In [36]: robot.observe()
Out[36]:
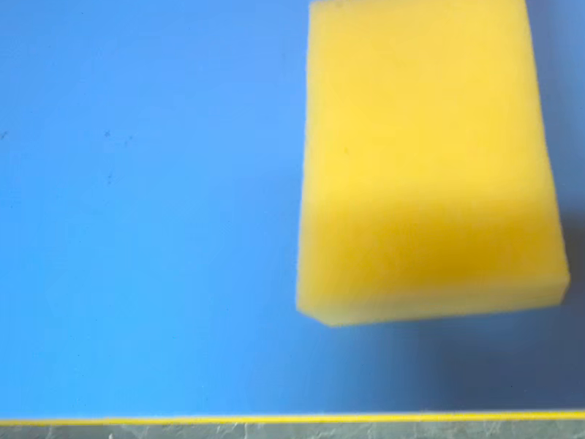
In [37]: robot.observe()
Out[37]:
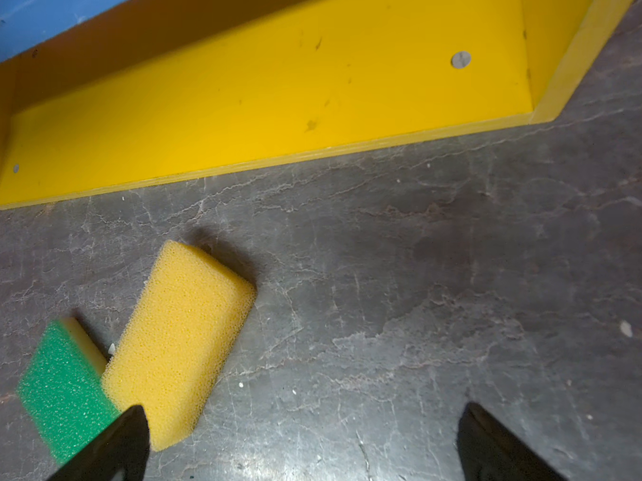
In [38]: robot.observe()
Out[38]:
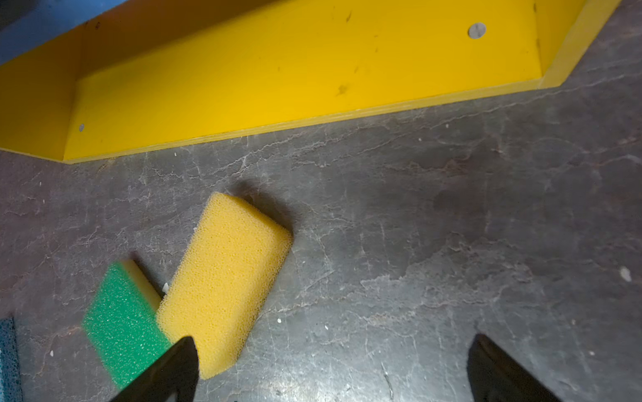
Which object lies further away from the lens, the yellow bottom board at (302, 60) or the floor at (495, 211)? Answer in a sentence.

Between the floor at (495, 211) and the yellow bottom board at (302, 60), the one that lies farther from the camera is the yellow bottom board.

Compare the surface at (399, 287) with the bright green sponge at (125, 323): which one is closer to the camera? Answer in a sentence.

Out of the surface at (399, 287) and the bright green sponge at (125, 323), closest to the camera is the surface at (399, 287).

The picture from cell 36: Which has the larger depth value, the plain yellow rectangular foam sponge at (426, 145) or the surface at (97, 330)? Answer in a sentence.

Looking at the plain yellow rectangular foam sponge at (426, 145) and the surface at (97, 330), the one further back is the surface at (97, 330).

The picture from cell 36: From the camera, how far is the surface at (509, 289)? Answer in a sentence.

From where the picture was taken, the surface at (509, 289) is about 0.116 m away.

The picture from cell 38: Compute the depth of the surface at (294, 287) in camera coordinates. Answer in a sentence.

The camera sees the surface at (294, 287) at a depth of 0.210 m.

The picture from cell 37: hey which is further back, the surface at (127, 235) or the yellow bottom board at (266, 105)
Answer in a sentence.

Given the surface at (127, 235) and the yellow bottom board at (266, 105), the farther one from the lens is the surface at (127, 235).

